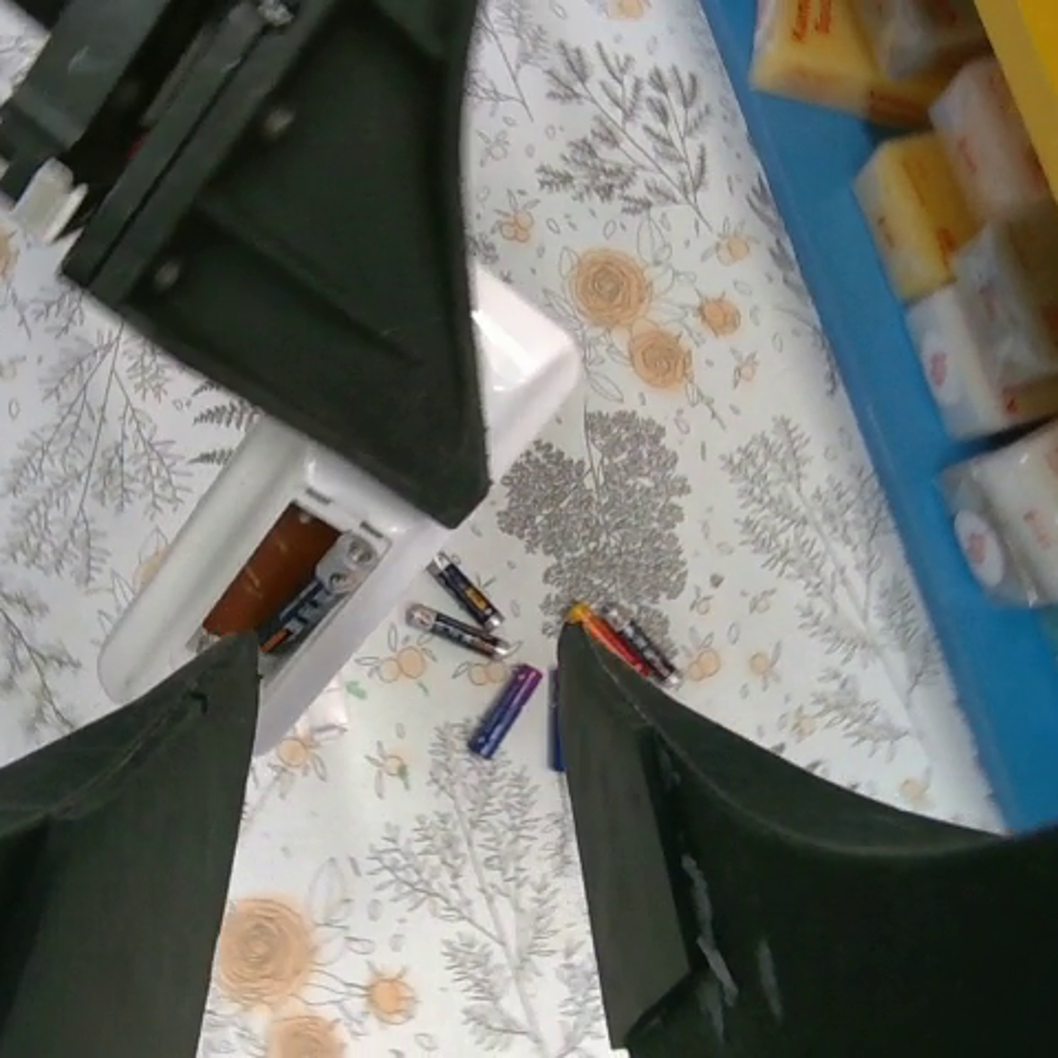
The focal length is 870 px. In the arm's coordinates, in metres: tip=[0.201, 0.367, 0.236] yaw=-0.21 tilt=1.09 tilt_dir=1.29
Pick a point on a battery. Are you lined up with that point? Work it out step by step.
Battery: pixel (342, 567)
Spot straight below the gripper: (341, 694)
Error right in the image ≈ -0.009 m
Error up in the image ≈ 0.020 m
Image right, in the arm's axes = (cos(yaw), sin(yaw)) = (cos(-0.21), sin(-0.21)) = (0.978, -0.208)
Image up, in the arm's axes = (-sin(yaw), cos(yaw)) = (0.208, 0.978)
Move = error right * image right + error up * image up = -0.009 * (0.978, -0.208) + 0.020 * (0.208, 0.978) = (-0.005, 0.021) m
New position = tip + move = (0.201, 0.367) + (-0.005, 0.021) = (0.196, 0.388) m
Length of the move = sqrt((-0.005)^2 + 0.021^2) = 0.022 m
Lined up (within 0.02 m)? 0.022 >= 0.02, so no
